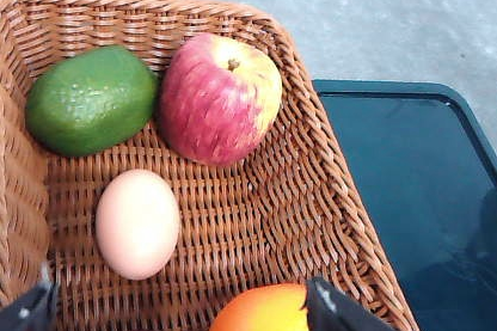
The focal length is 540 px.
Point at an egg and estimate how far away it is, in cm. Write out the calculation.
Location: (137, 224)
Endpoints: (138, 169), (138, 280)
Span in pixels = 280 − 169 = 111 px
Real span ≈ 5.8 cm
Distance = focal length × real span / span in pixels = 540 × 5.8 / 111 = 28.2 cm
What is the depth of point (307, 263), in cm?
30.5
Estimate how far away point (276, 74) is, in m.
0.314
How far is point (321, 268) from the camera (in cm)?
29.9
